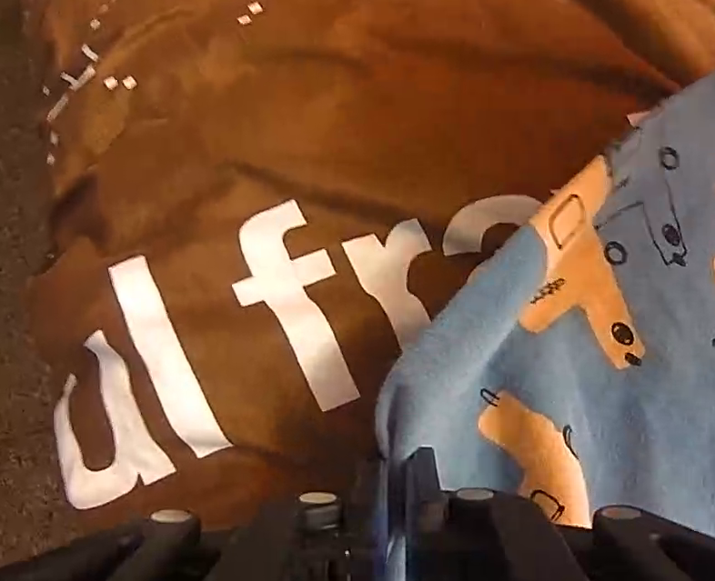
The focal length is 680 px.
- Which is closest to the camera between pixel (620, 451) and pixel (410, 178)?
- pixel (620, 451)
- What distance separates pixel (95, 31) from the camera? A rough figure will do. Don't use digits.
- ten inches
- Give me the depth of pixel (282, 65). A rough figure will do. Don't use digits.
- ten inches
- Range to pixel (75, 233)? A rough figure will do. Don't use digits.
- nine inches
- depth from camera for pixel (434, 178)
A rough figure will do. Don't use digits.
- nine inches
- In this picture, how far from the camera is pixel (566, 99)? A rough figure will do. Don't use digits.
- ten inches
